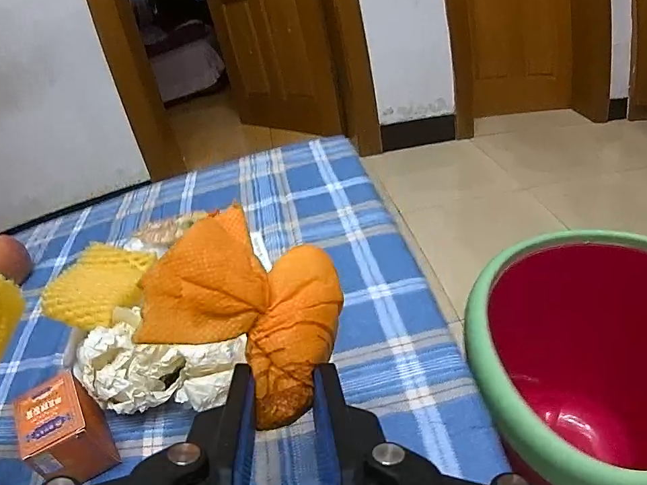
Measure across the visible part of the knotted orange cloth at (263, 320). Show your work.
True span: about 5.6 cm
Opposite edges: (167, 251), (322, 362)
Apparent span = sqrt((322 - 167)^2 + (362 - 251)^2) = 191 px
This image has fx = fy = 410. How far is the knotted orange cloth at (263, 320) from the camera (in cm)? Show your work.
Depth = focal length * true span / apparent span = 410 * 5.6 / 191 = 12.0 cm
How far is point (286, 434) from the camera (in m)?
0.206
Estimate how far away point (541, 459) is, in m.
0.173
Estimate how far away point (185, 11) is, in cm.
322.5
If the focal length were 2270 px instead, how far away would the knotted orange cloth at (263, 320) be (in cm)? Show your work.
Depth = focal length * true span / apparent span = 2270 * 5.6 / 191 = 66.6 cm
